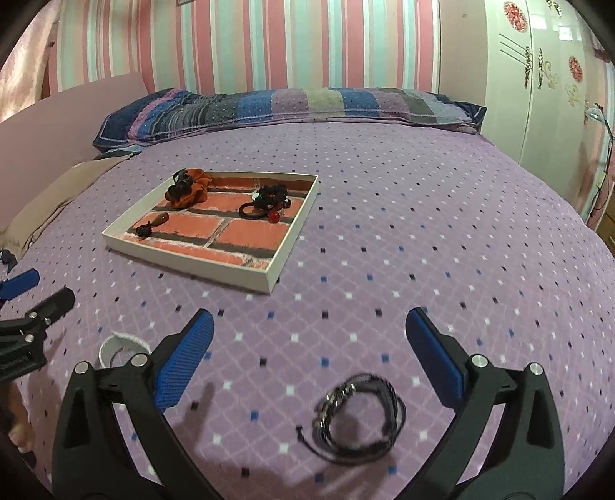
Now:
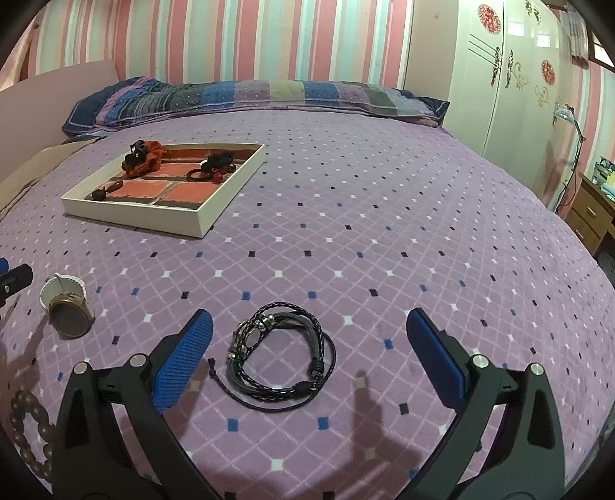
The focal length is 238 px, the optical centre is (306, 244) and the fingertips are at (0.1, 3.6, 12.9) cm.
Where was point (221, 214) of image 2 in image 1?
[285, 263]
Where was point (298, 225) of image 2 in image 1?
[365, 277]
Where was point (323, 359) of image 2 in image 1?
[396, 420]
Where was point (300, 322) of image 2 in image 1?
[377, 389]
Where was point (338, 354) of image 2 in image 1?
[407, 413]
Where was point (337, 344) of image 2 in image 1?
[407, 405]
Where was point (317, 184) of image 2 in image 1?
[376, 222]
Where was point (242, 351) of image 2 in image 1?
[328, 419]
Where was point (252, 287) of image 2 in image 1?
[330, 353]
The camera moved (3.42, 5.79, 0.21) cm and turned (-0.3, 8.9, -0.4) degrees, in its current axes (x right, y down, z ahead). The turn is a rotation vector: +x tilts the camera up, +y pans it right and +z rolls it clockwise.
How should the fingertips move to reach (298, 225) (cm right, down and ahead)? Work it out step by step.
In image 1: (365, 277)
Lens distortion: small
Without the rotation = (365, 277) rotated by (0.3, -8.9, 0.4) degrees = (327, 275)
Parallax in y = 275 − 225 = 50 px
Pixels from centre = 275 − 244 = 31 px
Depth = (focal length × move down − pixels from centre × move ahead) ÷ parallax = (238 × 5.79 − 31 × 0.21) ÷ 50 = (1378.02 − 6.51) ÷ 50 = 1371.51 ÷ 50 = 27.4 cm
Right of the camera = (x − centre x) × depth ÷ focal length = (298 − 306) × 27.4 ÷ 238 = -0.9 cm
Down from the camera = (y − centre y) × depth ÷ focal length = (225 − 244) × 27.4 ÷ 238 = -2.2 cm
From the fingertips = (right, down, depth) − fingertips = (-0.9, -2.2, 27.4) − (0.1, 3.6, 12.9) = (-1.0, -5.8, 14.5) cm
Would the fingertips close on that exact spot? no
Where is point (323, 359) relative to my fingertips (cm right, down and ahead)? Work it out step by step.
In image 1: (396, 420)
Lens distortion: too large to triangulate
Depth by eye ≈ 14.1 cm
Right of the camera ≈ 1.1 cm
Down from the camera ≈ 7.4 cm
From the fingertips = (right, down, depth) − fingertips = (1.1, 7.4, 14.1) − (0.1, 3.6, 12.9) = (1.0, 3.8, 1.2) cm
Would the fingertips close on that exact spot? no
